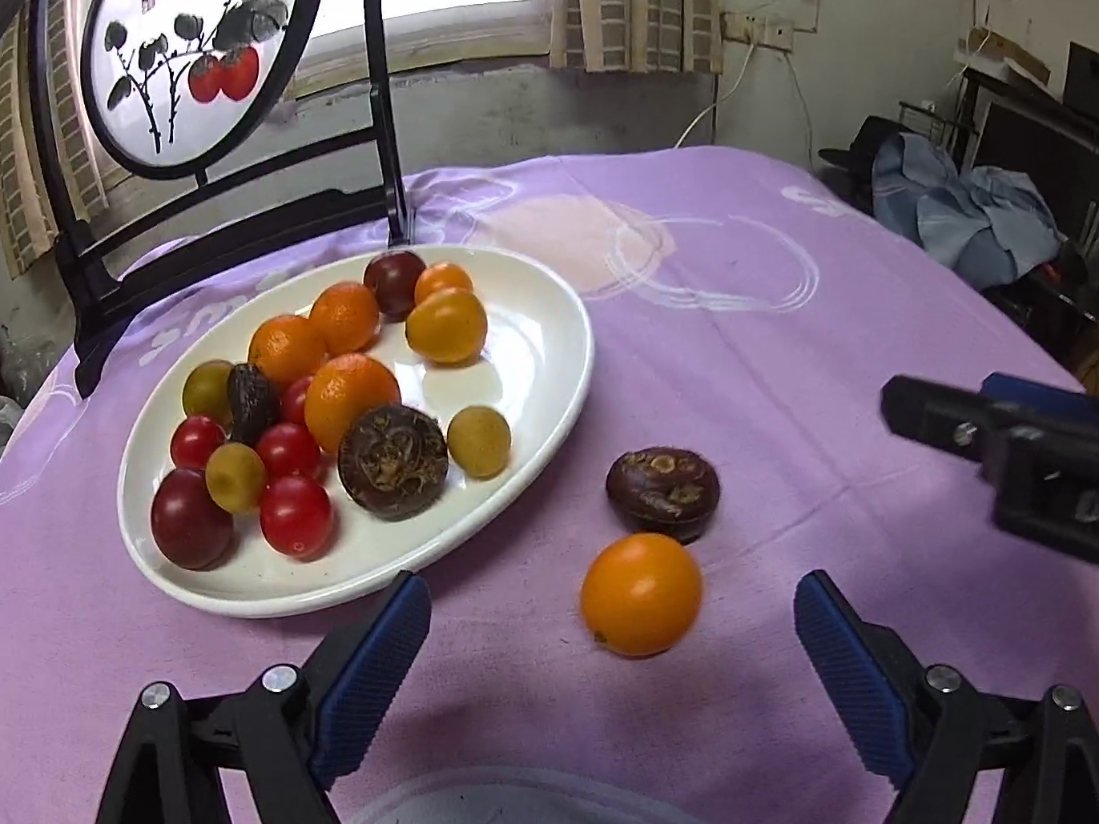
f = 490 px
What horizontal direction, left or right, takes the purple cloth at 696,798 to the white plate at 531,371 in this picture?
=> left
If the purple cloth at 696,798 had to go to where the orange at 642,588 is, what would the move be in the camera's left/right, up/down and forward/back directions? I need it in centimetres. Round it.
=> left: 2 cm, up: 6 cm, forward: 2 cm
The orange at 642,588 stays where it is. Does the dark brown fruit at 393,458 need to be moved left or right to reach it?
=> right
Does the orange at 642,588 stay within the width that fits between gripper fingers opened to 2 cm?
=> no
